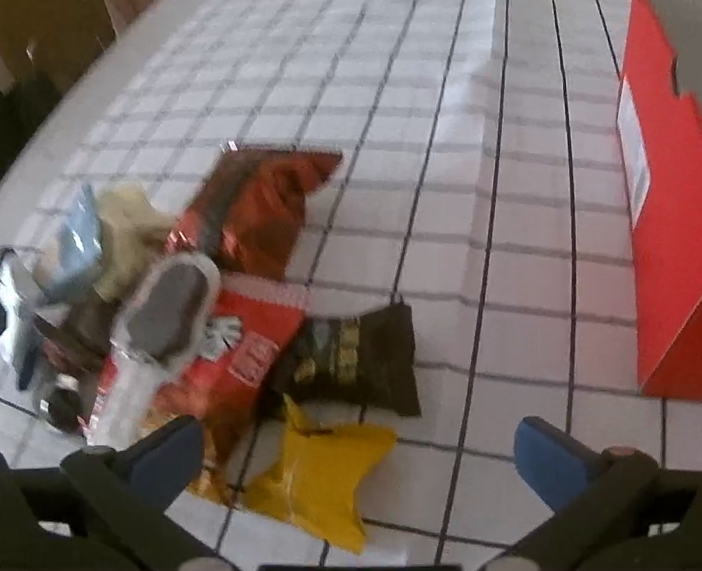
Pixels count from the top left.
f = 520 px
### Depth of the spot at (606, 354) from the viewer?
22.7 cm

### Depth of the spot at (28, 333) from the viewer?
26.3 cm

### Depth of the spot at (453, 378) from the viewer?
23.5 cm

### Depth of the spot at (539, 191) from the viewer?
29.3 cm

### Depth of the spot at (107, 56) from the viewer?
53.6 cm

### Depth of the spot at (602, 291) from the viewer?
24.7 cm

